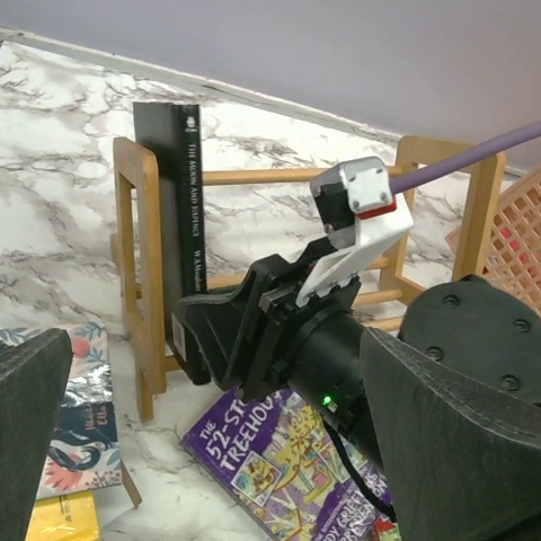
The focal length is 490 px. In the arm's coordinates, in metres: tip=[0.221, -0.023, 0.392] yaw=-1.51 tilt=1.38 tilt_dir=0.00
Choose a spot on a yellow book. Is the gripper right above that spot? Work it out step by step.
Yellow book: pixel (62, 515)
Where the gripper would land: (119, 471)
Offset right in the picture ≈ -0.042 m
Offset up in the picture ≈ -0.038 m
Picture right, in the arm's axes = (cos(yaw), sin(yaw)) = (cos(-1.51), sin(-1.51)) = (0.061, -0.998)
Picture up, in the arm's axes = (-sin(yaw), cos(yaw)) = (0.998, 0.061)
Move = offset right · picture right + offset up · picture up = -0.042 · (0.061, -0.998) + (-0.038) · (0.998, 0.061) = (-0.040, 0.040) m
Target = tip + move = (0.221, -0.023) + (-0.040, 0.040) = (0.181, 0.017) m
Distance to move = √((-0.040)² + 0.040²) = 0.057 m
Lined up (within 0.02 m)? 0.057 ≥ 0.02, so no
